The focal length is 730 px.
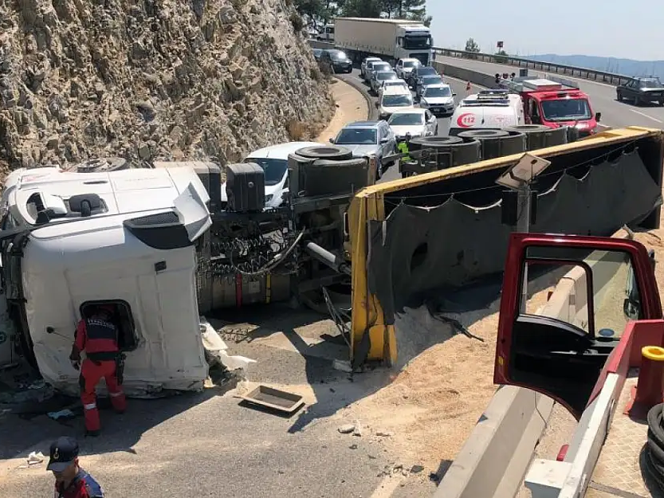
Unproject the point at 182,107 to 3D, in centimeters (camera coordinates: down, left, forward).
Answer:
(-389, 410, 2004)

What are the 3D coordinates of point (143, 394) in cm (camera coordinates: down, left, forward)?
(148, 193, 749)

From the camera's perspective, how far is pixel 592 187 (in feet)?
38.7

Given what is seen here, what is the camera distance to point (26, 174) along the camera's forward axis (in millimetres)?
8680

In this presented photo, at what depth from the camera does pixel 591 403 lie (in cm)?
355

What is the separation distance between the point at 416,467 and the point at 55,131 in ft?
36.9

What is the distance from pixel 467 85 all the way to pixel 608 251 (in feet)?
132

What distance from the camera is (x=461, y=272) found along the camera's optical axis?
9.51 meters

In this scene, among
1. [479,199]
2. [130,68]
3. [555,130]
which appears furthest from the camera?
[130,68]

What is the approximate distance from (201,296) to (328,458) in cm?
398

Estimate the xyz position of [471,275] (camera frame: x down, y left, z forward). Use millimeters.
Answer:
(349, -1853, 9650)

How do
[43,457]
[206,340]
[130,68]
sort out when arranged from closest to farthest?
[43,457] < [206,340] < [130,68]

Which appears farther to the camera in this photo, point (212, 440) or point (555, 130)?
point (555, 130)

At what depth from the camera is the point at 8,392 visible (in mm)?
7601

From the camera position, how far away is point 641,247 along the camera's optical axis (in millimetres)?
4747

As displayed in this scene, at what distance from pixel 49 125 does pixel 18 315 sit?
7.90 m

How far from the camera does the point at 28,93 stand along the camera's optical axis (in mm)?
14149

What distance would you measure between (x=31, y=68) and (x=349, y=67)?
4008 cm

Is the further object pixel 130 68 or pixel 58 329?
pixel 130 68

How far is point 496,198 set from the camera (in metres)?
9.94

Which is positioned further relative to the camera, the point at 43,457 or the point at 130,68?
the point at 130,68

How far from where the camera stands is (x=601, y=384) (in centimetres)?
373

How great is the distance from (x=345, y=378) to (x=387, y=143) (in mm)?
12003
